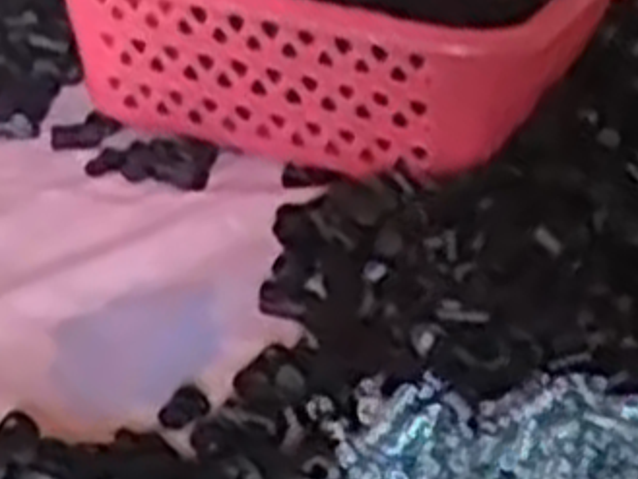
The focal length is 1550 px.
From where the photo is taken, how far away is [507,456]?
0.408 metres

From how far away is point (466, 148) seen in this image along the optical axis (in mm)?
569

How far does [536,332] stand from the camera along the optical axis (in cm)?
45.7

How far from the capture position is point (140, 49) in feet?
1.962

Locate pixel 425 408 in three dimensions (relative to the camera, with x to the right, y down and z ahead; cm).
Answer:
(2.9, 4.6, 41.8)

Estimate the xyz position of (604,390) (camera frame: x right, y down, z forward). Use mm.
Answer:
(80, 42, 430)

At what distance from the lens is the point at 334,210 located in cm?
54.4

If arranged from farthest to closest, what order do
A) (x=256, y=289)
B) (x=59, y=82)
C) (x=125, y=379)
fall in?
1. (x=59, y=82)
2. (x=256, y=289)
3. (x=125, y=379)

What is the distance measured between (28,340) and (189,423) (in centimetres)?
7.2

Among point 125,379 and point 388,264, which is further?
point 388,264

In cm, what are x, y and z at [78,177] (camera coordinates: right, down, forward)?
(-9.1, -2.4, 59.8)

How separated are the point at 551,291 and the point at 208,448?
0.123 metres

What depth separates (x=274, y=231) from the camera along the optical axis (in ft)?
1.806

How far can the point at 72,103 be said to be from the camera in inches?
26.25

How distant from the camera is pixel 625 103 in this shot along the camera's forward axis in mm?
637

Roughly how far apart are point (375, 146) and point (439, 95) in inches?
1.43

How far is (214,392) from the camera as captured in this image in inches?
18.61

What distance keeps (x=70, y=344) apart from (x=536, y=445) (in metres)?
0.159

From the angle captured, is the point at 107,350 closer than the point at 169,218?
Yes

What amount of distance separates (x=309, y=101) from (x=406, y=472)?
20.9cm

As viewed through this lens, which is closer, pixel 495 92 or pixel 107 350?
pixel 107 350

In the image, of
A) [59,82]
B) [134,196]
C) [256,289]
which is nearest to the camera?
[256,289]

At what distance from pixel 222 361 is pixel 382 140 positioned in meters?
0.126
